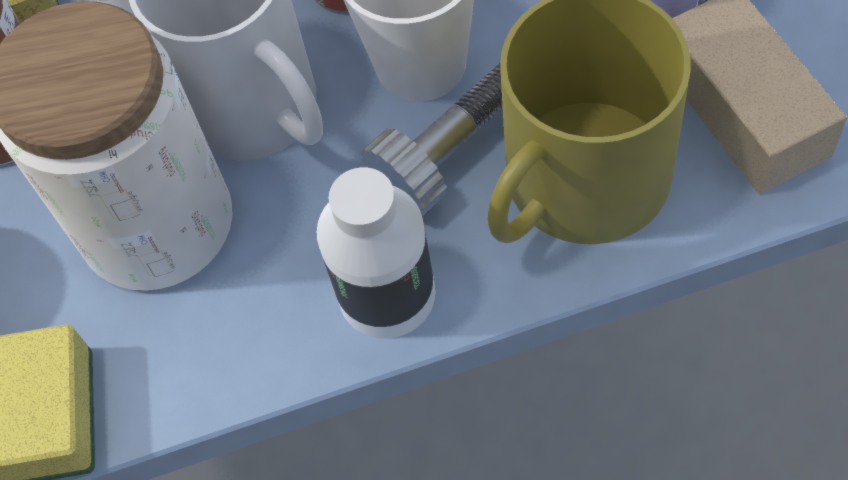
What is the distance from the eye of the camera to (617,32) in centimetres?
66.0

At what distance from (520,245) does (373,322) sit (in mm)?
94

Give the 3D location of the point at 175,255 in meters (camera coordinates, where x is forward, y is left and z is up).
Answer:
(0.667, 0.128, -0.008)

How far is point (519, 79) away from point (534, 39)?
0.024 m

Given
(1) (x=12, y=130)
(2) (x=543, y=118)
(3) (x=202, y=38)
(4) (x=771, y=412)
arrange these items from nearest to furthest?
1. (1) (x=12, y=130)
2. (3) (x=202, y=38)
3. (2) (x=543, y=118)
4. (4) (x=771, y=412)

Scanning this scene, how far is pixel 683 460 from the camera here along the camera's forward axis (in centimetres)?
145.0

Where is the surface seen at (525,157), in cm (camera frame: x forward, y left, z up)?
(61.0, -4.8, 3.9)

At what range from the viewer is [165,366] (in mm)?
675

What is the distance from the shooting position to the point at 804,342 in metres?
1.503

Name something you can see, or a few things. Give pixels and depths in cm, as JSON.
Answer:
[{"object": "mug", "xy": [589, 95], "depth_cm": 71.6}, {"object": "bolt", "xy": [433, 144], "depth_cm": 68.5}]

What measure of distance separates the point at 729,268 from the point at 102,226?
32.5 centimetres

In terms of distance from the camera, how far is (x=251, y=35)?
0.639 m

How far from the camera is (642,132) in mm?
596

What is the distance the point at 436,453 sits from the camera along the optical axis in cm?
147.9

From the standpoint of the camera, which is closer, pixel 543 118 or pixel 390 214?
pixel 390 214

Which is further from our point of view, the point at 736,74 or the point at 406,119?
the point at 406,119

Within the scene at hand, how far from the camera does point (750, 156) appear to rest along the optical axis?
677 mm

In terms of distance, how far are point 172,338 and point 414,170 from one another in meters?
0.156
